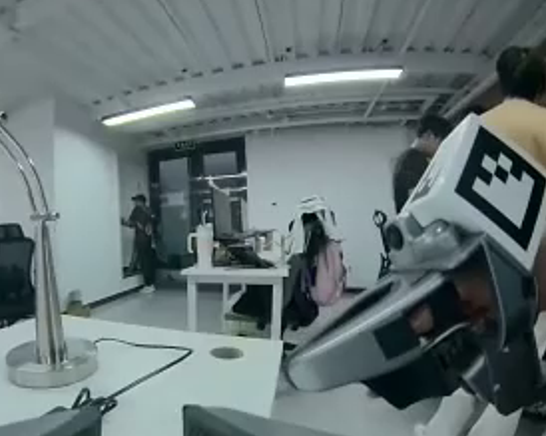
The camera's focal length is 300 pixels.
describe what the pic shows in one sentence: An office-like room with white desks, a metal stand on the near desk, a few people in the background, and a gray device with a black-and-white square marker in the right foreground.
What depth does the camera see the spot at (198, 46) at? Report lengths in metres. Somewhere near 3.02m.
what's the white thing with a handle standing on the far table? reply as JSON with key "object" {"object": "tumbler"}
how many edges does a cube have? 12 edges
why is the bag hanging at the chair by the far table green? It's pink, not green.
